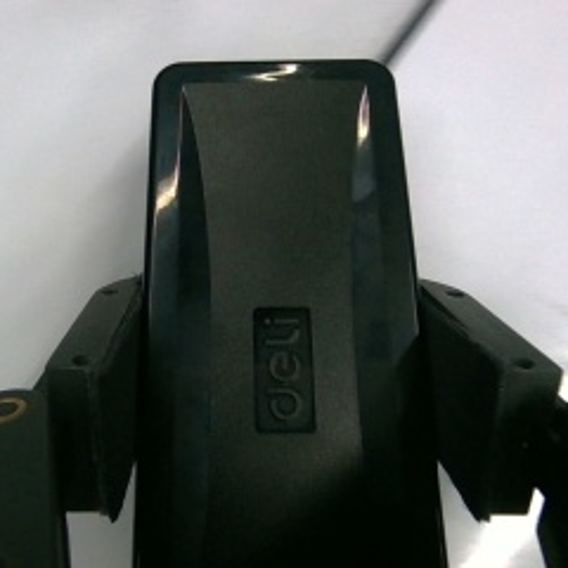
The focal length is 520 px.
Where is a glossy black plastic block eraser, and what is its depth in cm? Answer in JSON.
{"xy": [289, 469], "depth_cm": 7.2}
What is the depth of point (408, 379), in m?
0.076
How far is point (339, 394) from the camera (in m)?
0.075
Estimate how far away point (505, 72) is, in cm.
13.3
